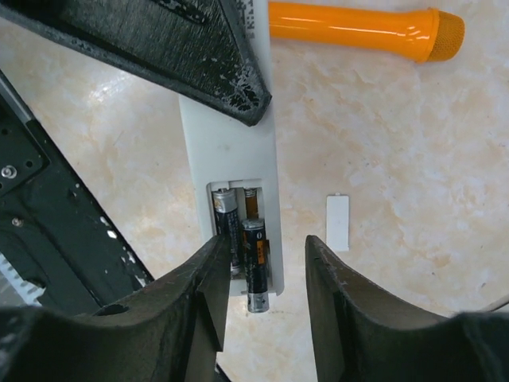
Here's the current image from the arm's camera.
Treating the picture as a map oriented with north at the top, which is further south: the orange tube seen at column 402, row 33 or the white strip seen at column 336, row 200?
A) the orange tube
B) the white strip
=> B
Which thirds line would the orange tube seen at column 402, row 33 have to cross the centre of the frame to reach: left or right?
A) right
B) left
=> B
